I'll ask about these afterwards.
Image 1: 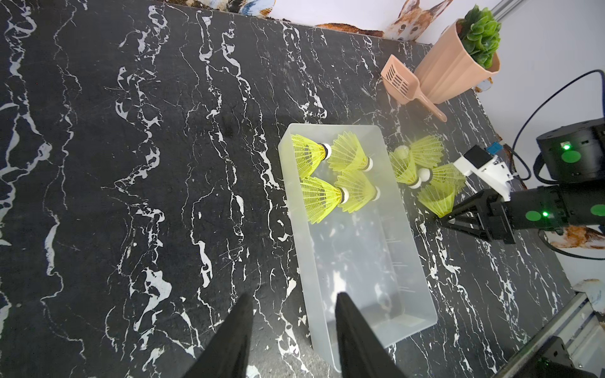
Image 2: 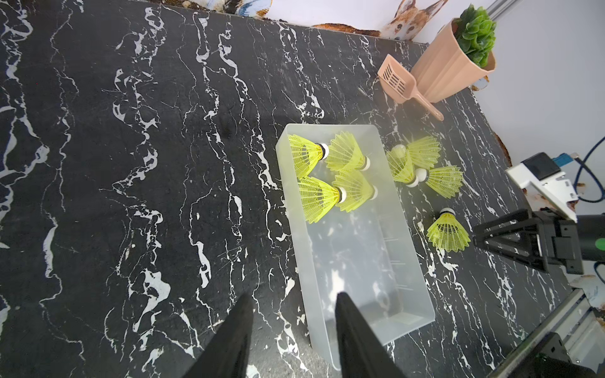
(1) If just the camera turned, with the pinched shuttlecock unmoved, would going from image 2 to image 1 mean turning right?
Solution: Yes
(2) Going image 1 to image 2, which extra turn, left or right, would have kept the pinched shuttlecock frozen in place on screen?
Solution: Right
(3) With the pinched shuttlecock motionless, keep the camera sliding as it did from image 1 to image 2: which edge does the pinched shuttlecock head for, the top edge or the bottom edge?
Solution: The bottom edge
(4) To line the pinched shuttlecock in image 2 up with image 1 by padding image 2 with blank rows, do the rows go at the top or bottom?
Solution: Bottom
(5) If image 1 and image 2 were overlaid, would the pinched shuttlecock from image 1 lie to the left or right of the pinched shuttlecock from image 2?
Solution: Left
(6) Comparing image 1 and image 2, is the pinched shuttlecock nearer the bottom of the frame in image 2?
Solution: Yes
